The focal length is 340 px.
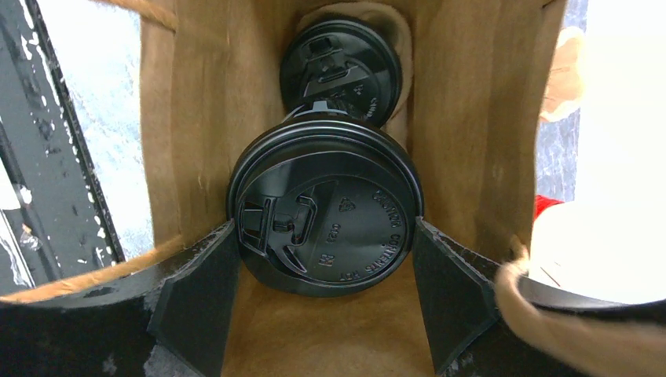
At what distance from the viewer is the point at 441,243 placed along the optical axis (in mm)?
111

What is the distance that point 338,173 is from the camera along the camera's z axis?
0.429 feet

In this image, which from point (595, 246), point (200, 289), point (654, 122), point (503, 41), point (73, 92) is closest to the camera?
point (200, 289)

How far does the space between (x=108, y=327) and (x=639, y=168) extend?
2.406 ft

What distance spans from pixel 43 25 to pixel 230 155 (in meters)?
0.223

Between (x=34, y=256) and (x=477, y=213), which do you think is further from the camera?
(x=34, y=256)

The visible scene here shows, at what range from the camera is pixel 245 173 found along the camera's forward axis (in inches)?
5.35

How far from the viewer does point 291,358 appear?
0.150 m

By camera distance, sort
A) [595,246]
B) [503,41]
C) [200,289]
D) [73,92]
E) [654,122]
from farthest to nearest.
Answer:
[654,122]
[595,246]
[73,92]
[503,41]
[200,289]

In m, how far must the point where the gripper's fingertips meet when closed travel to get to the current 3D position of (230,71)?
0.084

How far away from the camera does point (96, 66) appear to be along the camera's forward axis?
27.5 cm

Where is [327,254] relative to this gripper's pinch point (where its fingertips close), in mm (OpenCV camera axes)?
(0, 12, 0)

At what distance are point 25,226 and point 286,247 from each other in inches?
10.32

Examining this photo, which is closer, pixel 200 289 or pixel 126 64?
pixel 200 289

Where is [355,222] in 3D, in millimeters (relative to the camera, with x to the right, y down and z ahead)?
(10, 14, 143)

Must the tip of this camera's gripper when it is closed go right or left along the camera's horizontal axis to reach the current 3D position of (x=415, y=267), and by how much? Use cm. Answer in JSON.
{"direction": "right", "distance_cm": 3.6}

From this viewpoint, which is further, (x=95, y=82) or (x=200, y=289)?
(x=95, y=82)

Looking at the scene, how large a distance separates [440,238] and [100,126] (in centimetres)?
29.5

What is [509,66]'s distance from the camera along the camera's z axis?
12.7 cm

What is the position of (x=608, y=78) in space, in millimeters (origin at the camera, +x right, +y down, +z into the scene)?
(456, -183, 554)

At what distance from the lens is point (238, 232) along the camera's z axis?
0.138 meters

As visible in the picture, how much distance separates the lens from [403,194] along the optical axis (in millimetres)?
137

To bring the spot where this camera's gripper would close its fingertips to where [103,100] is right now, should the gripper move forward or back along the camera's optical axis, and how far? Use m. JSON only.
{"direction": "forward", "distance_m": 0.132}

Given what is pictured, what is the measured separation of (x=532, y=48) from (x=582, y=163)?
2.096ft

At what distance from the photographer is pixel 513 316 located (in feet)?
0.215

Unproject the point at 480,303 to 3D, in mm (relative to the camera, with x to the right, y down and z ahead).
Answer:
(35, 27, 80)

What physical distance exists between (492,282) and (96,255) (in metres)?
0.334
